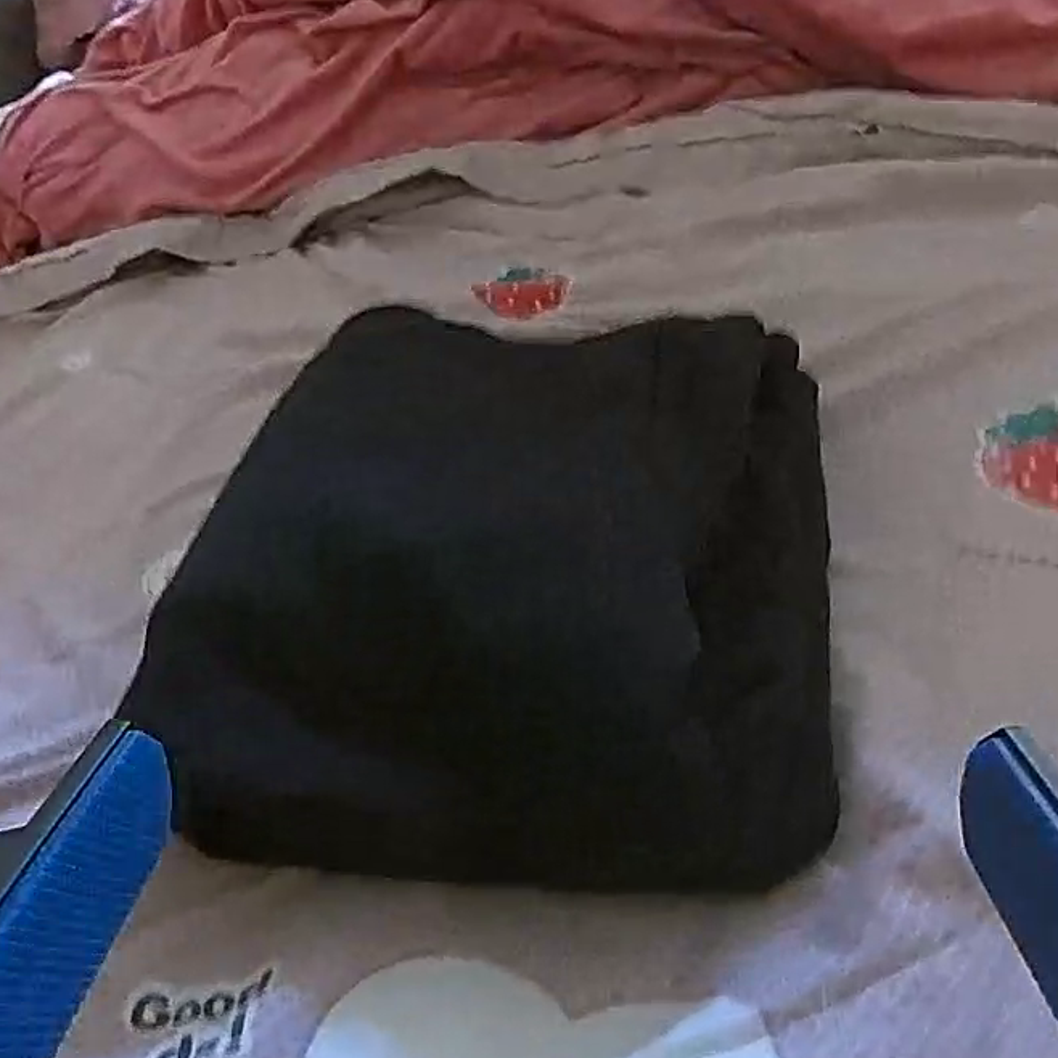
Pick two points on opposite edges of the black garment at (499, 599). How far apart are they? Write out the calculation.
Real size ≈ 19.3 cm
Opposite edges: (169, 590), (825, 608)
Size in the image = √((825 - 169)² + (608 - 590)²) = 656 px
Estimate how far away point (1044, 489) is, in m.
0.31
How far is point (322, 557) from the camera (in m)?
0.27
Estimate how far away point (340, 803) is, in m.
0.23
